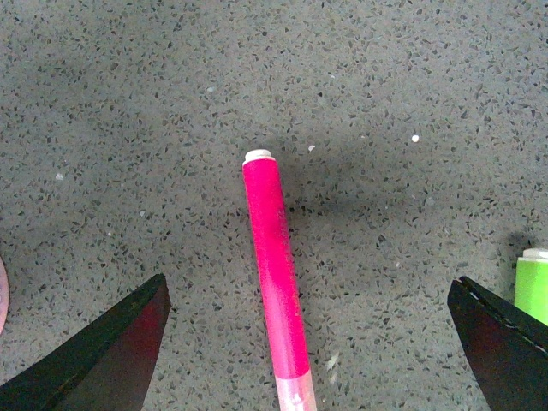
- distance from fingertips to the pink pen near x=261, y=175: 2.3 inches
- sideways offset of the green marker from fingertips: 3.8 inches to the right
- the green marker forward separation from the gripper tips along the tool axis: 1.1 inches
